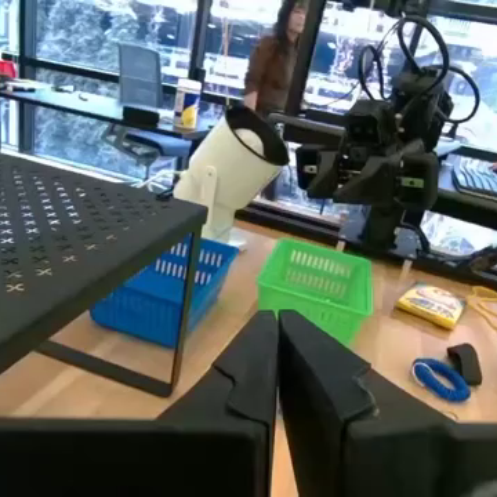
**How far forward, along the gripper's axis, is the blue basket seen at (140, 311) from the tips of the jaws? I need it in mm.**
254 millimetres

**How far should the hand move laterally to line up with the blue basket? I need it in mm.**
91 millimetres to the left

